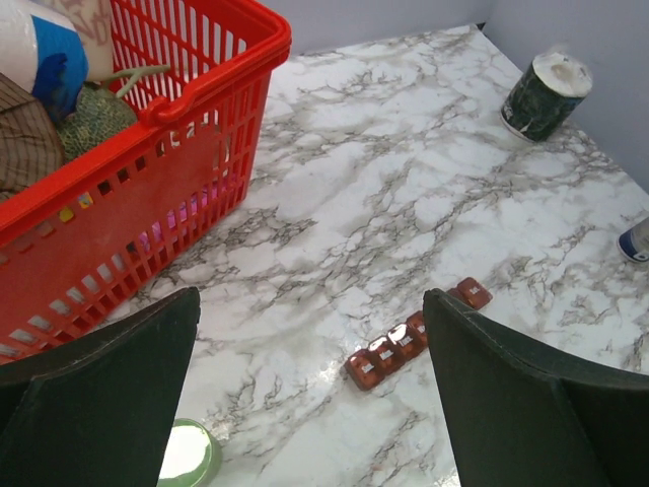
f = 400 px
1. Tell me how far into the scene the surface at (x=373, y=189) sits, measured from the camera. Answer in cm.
Its depth is about 57.6 centimeters.
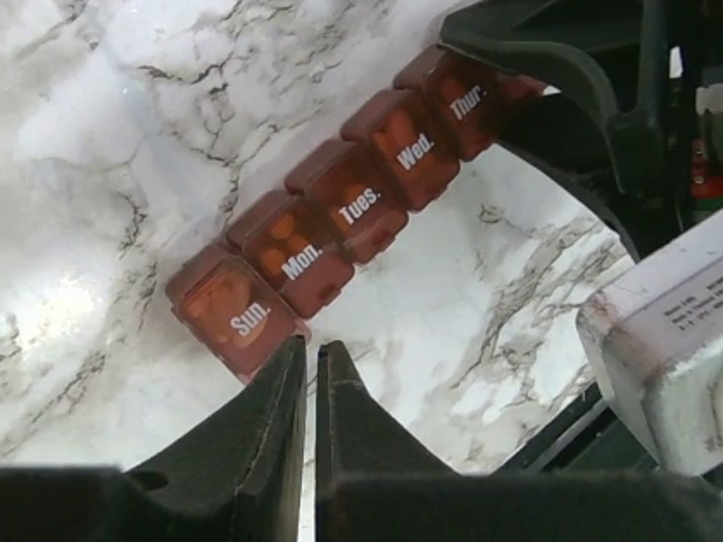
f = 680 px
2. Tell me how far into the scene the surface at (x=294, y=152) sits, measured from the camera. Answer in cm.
Its depth is about 24.5 centimeters.
